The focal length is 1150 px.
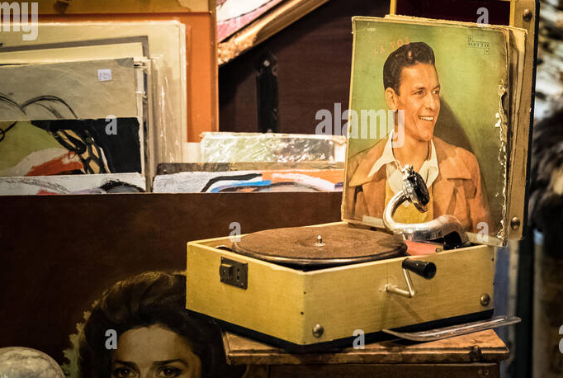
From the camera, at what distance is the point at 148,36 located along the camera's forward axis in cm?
239

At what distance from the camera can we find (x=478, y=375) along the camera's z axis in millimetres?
1757

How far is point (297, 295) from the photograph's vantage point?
170 cm

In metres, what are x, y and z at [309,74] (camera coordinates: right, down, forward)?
(0.06, -0.27, 2.68)

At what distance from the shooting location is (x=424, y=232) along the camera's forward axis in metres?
1.87

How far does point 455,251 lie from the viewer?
1.83 metres

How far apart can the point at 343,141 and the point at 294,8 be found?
43 centimetres

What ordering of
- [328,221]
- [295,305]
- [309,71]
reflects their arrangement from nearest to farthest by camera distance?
[295,305] < [328,221] < [309,71]

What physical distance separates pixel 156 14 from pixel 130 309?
69 cm

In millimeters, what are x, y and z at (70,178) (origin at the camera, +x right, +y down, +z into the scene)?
(-398, -20, 2202)

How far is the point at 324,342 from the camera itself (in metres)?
1.73

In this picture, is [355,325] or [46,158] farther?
[46,158]

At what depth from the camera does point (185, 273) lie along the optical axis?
2.08 metres

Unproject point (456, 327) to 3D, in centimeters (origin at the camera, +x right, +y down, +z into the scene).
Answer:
(28, 22, 183)

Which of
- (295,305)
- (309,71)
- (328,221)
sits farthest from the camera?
(309,71)

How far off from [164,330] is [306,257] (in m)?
0.45

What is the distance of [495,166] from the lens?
192 centimetres

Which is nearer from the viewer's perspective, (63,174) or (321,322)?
(321,322)

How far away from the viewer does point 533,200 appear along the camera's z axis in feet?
11.2

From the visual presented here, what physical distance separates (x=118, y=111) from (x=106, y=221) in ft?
0.92

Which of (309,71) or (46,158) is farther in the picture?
(309,71)

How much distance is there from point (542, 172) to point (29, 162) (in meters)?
1.71

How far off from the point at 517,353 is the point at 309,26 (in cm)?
166
